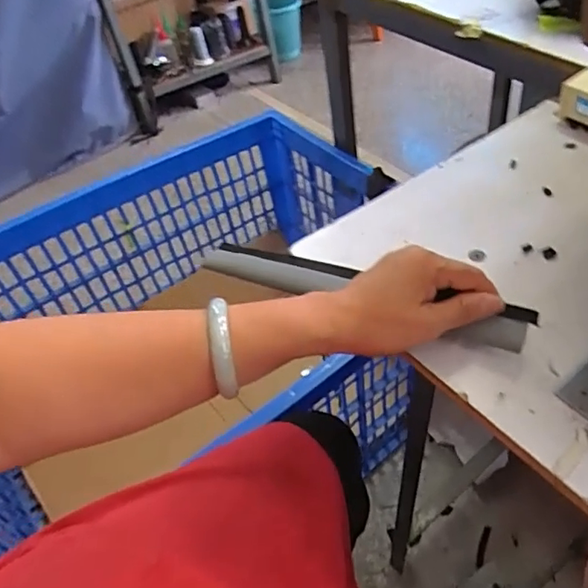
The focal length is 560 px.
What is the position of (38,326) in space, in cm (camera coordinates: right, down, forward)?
(-15.6, 2.0, 38.9)

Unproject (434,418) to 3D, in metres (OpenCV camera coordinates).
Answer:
(0.285, 0.250, 1.092)

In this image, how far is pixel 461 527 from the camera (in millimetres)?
976

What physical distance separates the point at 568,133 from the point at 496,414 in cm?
38.6

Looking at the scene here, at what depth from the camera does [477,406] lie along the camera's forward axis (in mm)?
372

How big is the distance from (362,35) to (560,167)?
2.071m

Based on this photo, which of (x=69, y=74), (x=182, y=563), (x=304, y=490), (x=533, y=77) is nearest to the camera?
(x=182, y=563)

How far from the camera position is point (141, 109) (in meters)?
1.960

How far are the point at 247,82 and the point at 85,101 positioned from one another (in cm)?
61.3

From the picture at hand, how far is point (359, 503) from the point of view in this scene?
63.3cm

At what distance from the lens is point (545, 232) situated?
0.469 metres

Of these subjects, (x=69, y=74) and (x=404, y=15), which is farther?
(x=69, y=74)

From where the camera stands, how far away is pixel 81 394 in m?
0.376

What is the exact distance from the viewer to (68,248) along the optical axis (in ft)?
3.726

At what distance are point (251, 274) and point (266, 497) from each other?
201mm

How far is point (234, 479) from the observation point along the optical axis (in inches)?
20.89

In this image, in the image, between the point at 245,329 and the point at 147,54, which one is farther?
the point at 147,54

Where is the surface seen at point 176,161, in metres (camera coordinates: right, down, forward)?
(-0.229, -0.271, 1.195)

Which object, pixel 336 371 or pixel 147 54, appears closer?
pixel 336 371

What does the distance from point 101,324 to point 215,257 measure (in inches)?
5.77

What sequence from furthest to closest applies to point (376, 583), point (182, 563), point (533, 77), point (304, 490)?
point (376, 583) > point (533, 77) > point (304, 490) > point (182, 563)

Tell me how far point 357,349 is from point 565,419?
0.485 ft

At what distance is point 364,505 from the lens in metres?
0.635
